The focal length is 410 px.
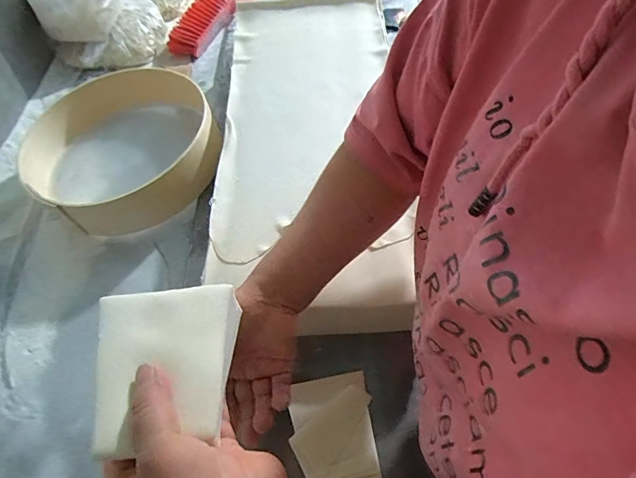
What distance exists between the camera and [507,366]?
0.212 metres

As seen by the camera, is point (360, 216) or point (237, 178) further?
point (237, 178)

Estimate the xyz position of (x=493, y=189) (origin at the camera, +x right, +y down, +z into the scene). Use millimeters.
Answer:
(91, -26, 215)

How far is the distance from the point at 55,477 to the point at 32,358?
151 millimetres

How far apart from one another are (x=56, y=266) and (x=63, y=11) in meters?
0.493

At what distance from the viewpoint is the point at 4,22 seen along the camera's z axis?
750mm

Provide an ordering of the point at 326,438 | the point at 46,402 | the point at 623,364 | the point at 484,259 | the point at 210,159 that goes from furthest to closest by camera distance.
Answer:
the point at 210,159, the point at 46,402, the point at 326,438, the point at 484,259, the point at 623,364

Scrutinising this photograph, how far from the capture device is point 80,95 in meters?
0.696

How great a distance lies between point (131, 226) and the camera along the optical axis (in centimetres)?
59.7

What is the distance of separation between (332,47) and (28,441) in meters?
0.688

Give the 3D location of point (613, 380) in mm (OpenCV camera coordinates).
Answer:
(113, 54, 158)

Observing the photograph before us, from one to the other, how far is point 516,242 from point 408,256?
0.281 metres

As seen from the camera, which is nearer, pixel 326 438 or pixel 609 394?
pixel 609 394

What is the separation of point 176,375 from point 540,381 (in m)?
0.200

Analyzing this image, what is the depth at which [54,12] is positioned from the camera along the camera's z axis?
29.60 inches

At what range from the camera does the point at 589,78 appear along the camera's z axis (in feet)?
0.519

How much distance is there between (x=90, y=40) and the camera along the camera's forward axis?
0.797 m

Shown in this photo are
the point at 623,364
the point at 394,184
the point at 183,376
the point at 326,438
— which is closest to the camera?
the point at 623,364

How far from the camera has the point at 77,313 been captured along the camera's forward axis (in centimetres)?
55.6

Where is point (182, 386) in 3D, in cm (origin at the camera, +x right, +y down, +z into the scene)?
(-8.2, 8.9, 25.0)

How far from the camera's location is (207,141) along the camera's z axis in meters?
0.599

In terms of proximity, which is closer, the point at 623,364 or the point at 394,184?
the point at 623,364

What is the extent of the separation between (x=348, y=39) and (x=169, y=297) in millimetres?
566
